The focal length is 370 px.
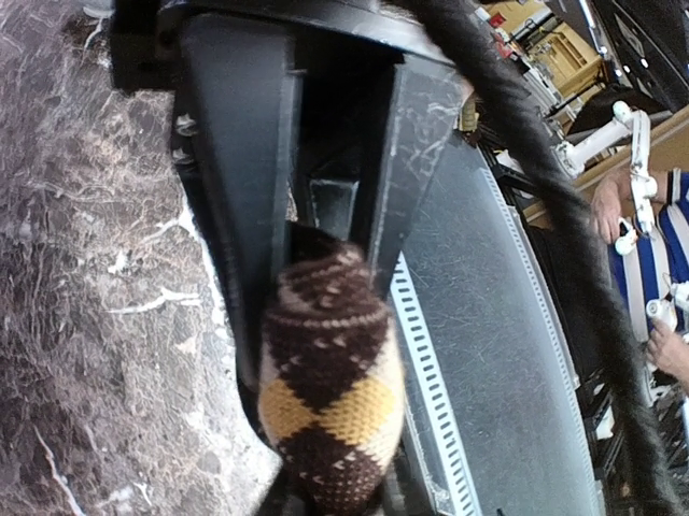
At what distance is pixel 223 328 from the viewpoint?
26.7cm

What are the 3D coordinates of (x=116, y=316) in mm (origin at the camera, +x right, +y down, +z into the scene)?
(-151, 39, 223)

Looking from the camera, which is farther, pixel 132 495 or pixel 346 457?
pixel 132 495

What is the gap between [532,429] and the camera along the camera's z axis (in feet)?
1.428

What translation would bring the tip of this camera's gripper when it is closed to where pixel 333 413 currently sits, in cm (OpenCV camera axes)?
(-0.3, -2.6, -2.8)

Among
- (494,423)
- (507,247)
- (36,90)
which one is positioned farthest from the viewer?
(507,247)

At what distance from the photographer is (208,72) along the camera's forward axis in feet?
0.196

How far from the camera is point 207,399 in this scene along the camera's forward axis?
0.237 m

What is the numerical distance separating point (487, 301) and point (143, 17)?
0.505m

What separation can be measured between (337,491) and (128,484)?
0.199m

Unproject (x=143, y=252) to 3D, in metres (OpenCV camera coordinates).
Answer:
(-0.145, -0.006, 0.254)

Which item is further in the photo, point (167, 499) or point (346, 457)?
point (167, 499)

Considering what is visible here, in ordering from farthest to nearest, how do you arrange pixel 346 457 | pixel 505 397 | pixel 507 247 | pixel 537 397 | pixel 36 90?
pixel 507 247 → pixel 537 397 → pixel 505 397 → pixel 36 90 → pixel 346 457

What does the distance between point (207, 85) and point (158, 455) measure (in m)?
0.232

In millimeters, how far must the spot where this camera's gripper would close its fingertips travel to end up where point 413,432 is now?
264

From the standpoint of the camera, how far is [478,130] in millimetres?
691

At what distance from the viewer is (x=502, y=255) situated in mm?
571

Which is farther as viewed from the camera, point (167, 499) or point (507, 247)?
point (507, 247)

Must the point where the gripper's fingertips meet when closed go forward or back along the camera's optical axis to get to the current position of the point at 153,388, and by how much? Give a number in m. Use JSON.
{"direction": "forward", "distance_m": 0.126}

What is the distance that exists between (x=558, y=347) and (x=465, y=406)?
328 millimetres

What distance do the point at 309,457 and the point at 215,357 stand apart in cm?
20.9

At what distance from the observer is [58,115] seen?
24.5 cm

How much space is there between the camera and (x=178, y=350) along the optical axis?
0.787 ft

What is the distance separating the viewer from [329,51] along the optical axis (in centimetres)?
7.3

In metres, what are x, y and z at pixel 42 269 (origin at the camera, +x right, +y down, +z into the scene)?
(-0.204, 0.007, 0.201)

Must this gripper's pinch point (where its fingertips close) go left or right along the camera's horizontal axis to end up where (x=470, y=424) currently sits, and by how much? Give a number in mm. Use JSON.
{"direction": "right", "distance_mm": 149}

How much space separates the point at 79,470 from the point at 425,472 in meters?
0.293
